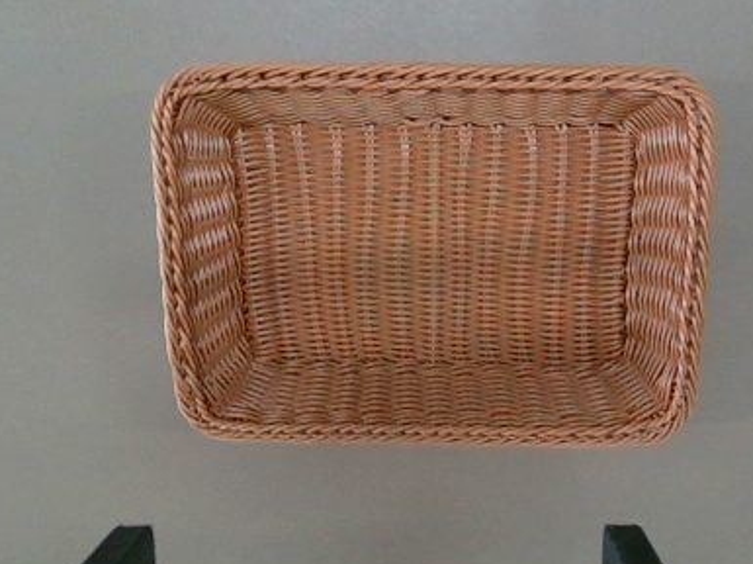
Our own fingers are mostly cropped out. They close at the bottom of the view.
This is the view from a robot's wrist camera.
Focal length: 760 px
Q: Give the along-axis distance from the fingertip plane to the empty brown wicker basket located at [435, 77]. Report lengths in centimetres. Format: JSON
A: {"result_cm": 30.0}
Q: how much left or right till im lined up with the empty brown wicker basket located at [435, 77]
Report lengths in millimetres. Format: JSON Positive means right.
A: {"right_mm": 14}
